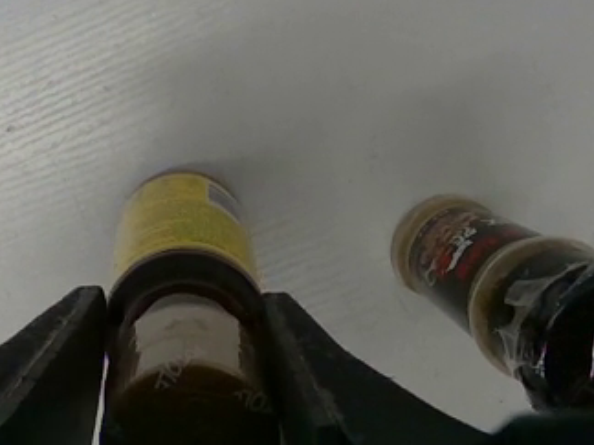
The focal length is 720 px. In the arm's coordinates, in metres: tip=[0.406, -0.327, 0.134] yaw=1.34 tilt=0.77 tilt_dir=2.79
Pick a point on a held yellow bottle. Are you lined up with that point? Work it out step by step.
Held yellow bottle: pixel (182, 213)
Going straight down, the gripper lands at: (182, 305)
Gap right in the image ≈ 0.003 m
Gap up in the image ≈ 0.015 m
Image right, in the arm's axes = (cos(yaw), sin(yaw)) = (cos(1.34), sin(1.34)) = (0.229, 0.973)
Image up, in the arm's axes = (-sin(yaw), cos(yaw)) = (-0.973, 0.229)
Move = gap right · image right + gap up · image up = 0.003 · (0.229, 0.973) + 0.015 · (-0.973, 0.229) = (-0.014, 0.006) m
Target = tip + move = (0.406, -0.327) + (-0.014, 0.006) = (0.392, -0.321) m
Length of the move = √((-0.014)² + 0.006²) = 0.015 m
Lined up (within 0.02 m)? 0.015 < 0.02, so yes
